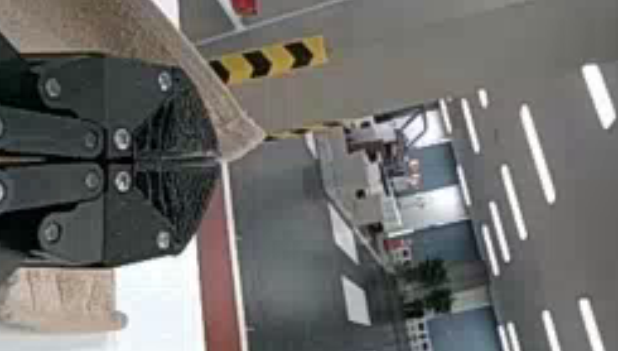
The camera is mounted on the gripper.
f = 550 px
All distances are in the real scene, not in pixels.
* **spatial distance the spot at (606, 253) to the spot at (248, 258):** 11.0 feet.
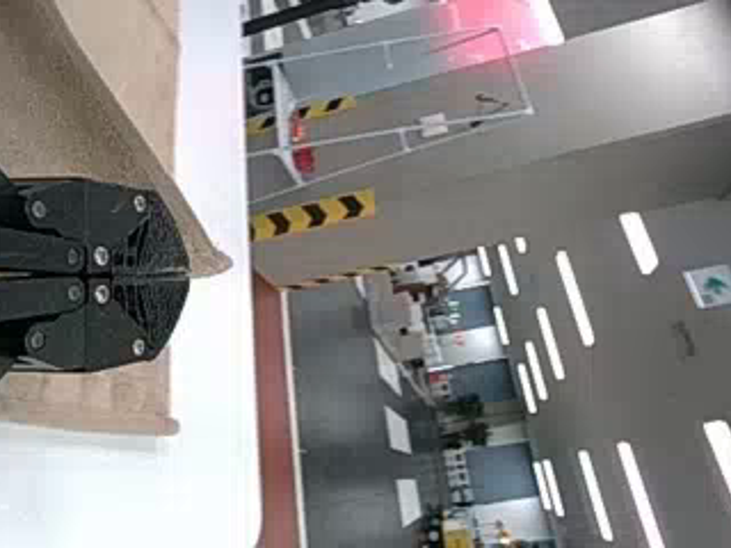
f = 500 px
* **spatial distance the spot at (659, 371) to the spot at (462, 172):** 10.3 feet.
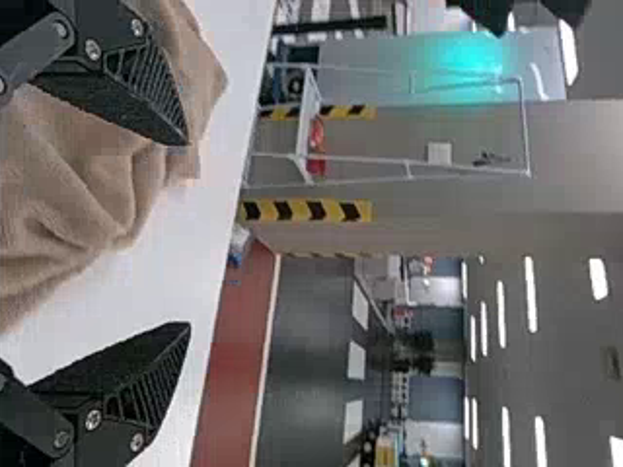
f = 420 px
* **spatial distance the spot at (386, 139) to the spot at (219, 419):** 6.0 feet.
